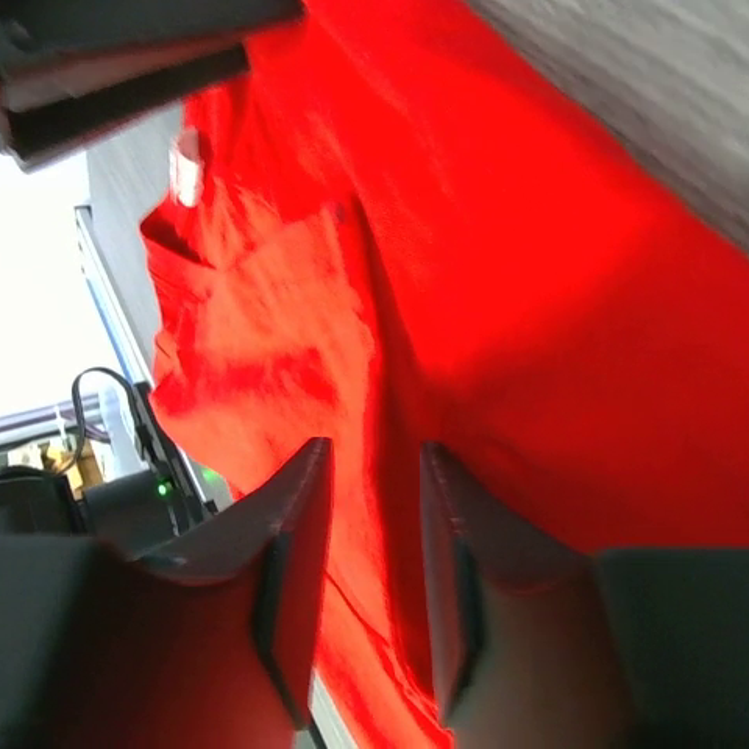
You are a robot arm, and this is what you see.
sideways move needed to align with the red cloth at (422, 253) (centimetres)?
1.1 cm right
what depth is the red cloth at (422, 253) at
I need it in centimetres.
13.4 cm
